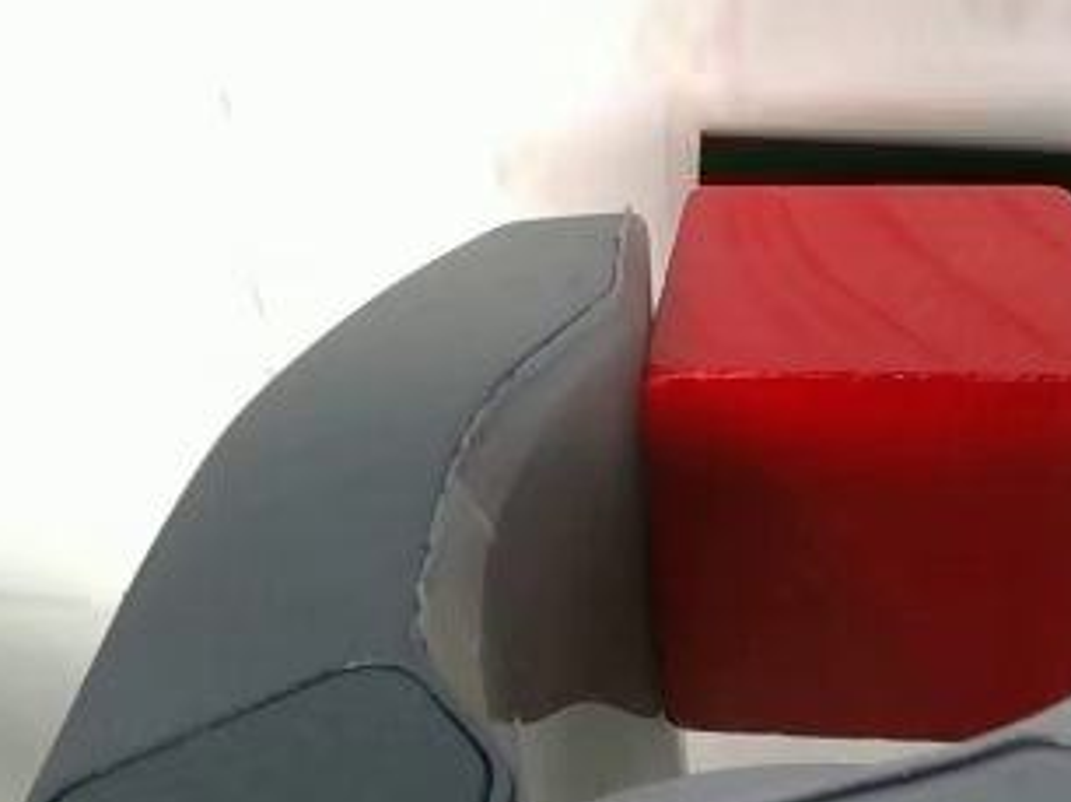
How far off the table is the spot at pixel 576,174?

It's 0.0 cm up.

